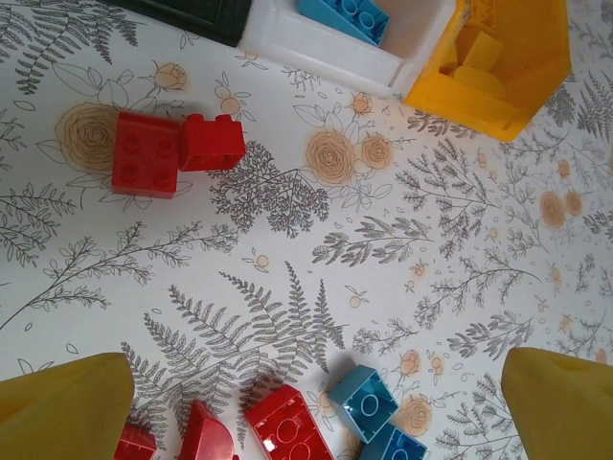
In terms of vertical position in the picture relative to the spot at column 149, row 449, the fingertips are further up.
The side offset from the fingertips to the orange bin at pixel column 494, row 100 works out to 0.144m right.
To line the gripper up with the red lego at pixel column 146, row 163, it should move 0.089m left and 0.018m up.
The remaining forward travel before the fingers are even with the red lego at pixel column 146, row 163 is 0.122m.
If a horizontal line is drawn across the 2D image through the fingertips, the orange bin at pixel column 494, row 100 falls above it.
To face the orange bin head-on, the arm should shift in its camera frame up.
